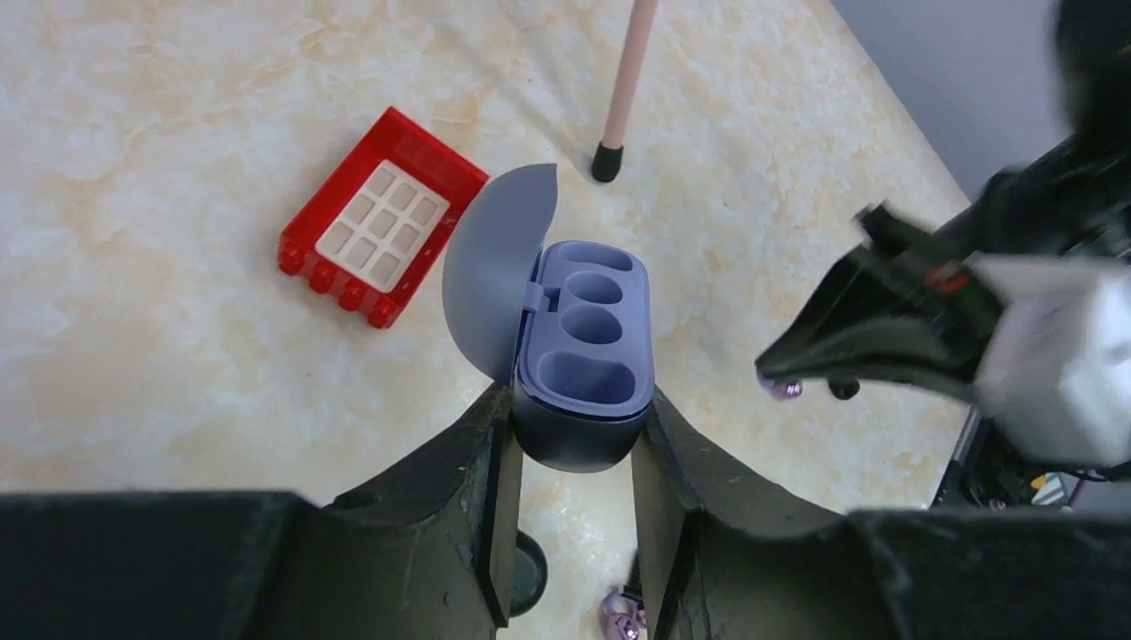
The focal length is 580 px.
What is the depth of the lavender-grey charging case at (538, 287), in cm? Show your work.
Physical size ≈ 5.8 cm
Endpoints: (479, 193), (635, 440)
Size in pixels = √((635 - 479)² + (440 - 193)²) = 292 px
Depth = focal length · physical size / size in pixels = 580 · 5.8 / 292 = 11.5 cm
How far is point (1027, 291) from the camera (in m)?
0.188
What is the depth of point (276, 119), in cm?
30.7
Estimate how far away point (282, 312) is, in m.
0.280
